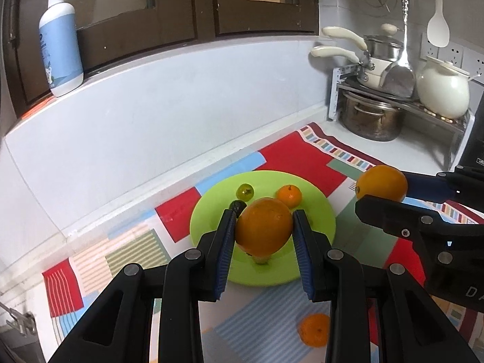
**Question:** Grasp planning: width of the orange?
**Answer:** 3.5 cm.

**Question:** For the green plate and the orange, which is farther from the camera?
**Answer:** The green plate.

